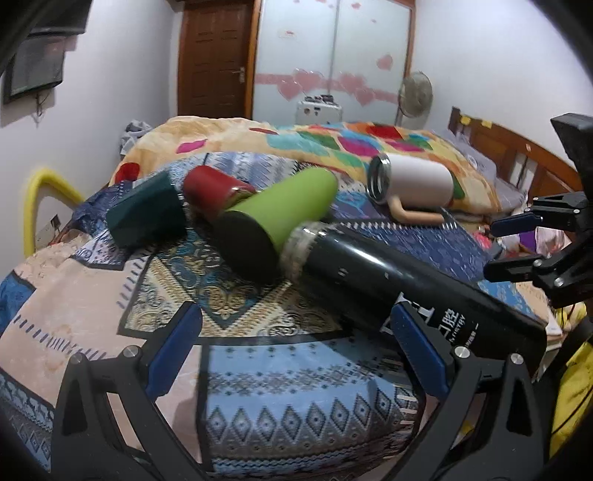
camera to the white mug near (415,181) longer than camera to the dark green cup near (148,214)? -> Yes.
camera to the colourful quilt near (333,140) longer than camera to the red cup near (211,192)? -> Yes.
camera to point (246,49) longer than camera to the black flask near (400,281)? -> Yes.
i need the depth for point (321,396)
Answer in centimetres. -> 11.4 centimetres.
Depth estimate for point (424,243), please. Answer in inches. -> 10.5 inches.
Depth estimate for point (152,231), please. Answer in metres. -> 0.208 metres.
